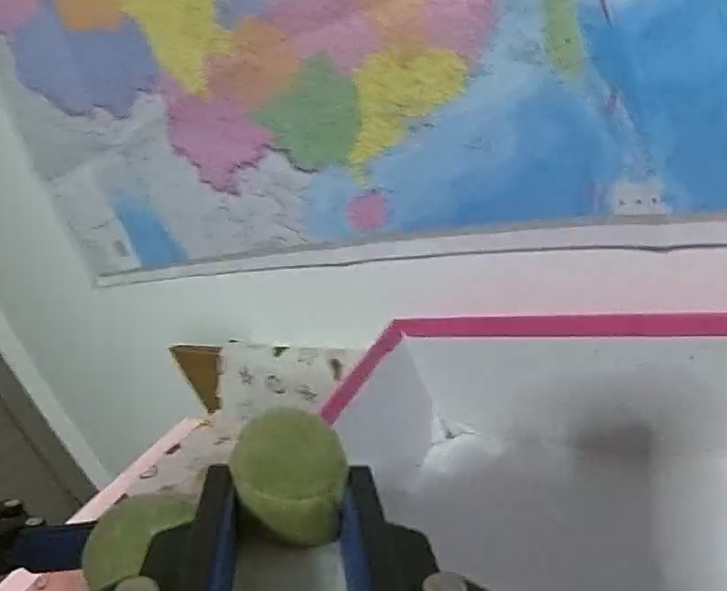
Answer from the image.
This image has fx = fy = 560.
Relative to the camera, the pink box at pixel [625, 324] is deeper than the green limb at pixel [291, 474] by 16.5 centimeters.
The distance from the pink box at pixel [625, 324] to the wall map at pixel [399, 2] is 21.3 centimeters.
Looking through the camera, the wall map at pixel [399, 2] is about 28.6 centimeters away.
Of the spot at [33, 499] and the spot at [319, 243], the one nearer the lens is the spot at [319, 243].
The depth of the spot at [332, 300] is 46.2 centimeters.
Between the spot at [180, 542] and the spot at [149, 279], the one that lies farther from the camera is the spot at [149, 279].
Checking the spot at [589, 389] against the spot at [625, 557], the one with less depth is the spot at [625, 557].
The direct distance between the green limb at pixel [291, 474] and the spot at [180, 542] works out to 2.7 centimeters.
